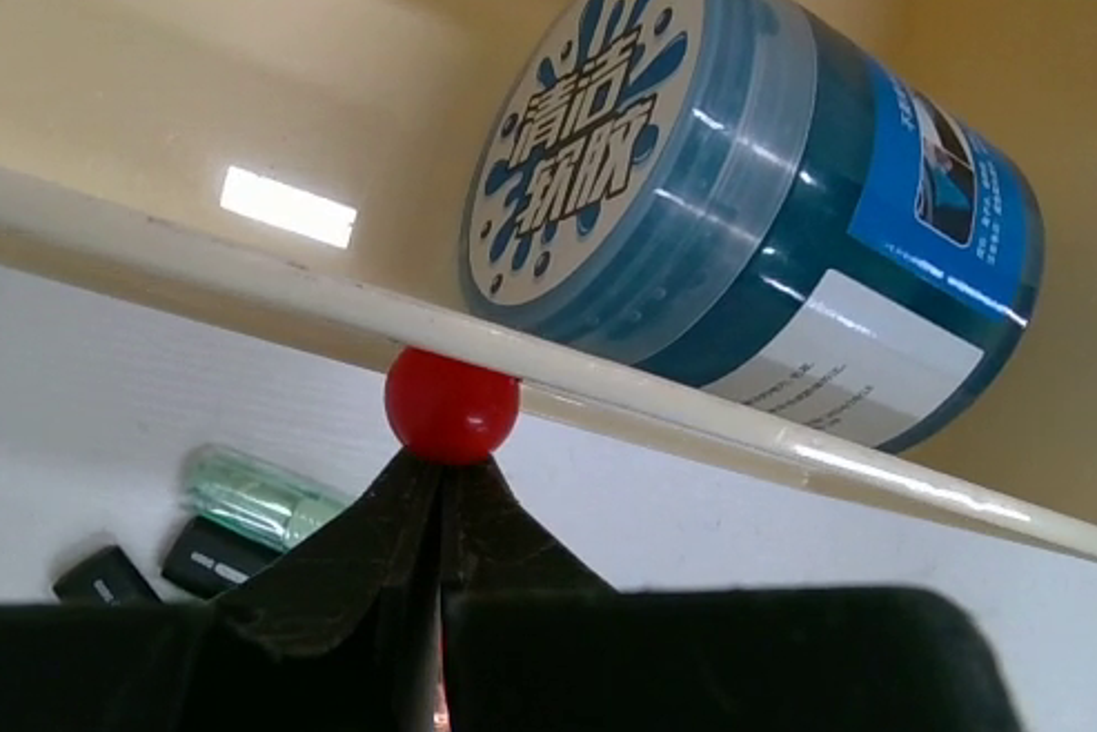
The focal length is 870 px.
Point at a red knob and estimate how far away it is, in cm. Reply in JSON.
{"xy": [452, 412], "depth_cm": 12.0}
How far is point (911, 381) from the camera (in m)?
0.130
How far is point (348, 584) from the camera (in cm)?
8.2
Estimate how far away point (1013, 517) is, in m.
0.121
